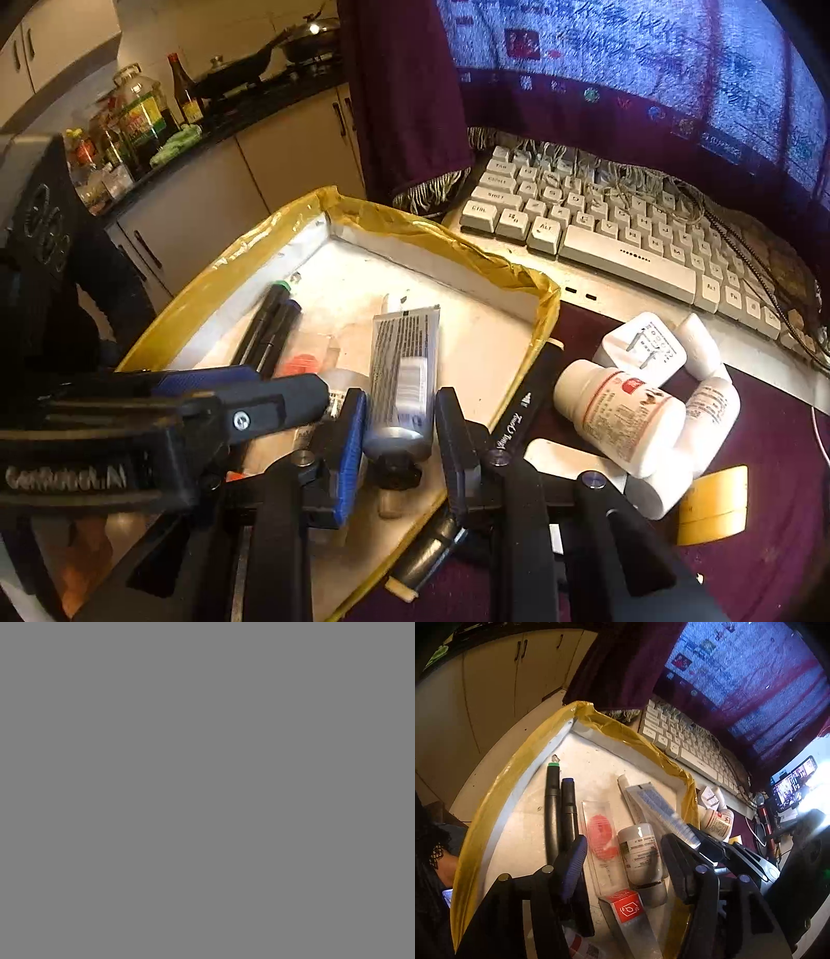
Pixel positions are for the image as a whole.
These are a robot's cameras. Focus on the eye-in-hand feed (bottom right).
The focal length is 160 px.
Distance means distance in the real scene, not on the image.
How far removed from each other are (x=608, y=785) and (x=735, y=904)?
0.525 feet

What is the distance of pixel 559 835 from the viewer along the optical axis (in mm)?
118

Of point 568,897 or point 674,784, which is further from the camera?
point 674,784

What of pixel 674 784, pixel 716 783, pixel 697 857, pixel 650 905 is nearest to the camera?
pixel 697 857

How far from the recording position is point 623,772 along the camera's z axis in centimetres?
19.4

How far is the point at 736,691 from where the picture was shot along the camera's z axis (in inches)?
7.70

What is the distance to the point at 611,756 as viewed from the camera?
0.19 m

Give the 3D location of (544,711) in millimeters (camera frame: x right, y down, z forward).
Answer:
(-654, -707, 1054)

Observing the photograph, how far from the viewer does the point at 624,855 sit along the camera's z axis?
0.13 m

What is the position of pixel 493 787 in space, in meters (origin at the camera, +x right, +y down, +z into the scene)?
(-0.080, -0.006, 0.074)

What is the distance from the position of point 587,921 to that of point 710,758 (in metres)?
0.34

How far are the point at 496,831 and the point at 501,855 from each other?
0.86 inches

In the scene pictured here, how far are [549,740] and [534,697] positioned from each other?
48.43 inches

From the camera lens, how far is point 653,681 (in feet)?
0.60

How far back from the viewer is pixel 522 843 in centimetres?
10.8

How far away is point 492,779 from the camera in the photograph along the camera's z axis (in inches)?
27.72

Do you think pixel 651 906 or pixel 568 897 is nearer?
pixel 568 897
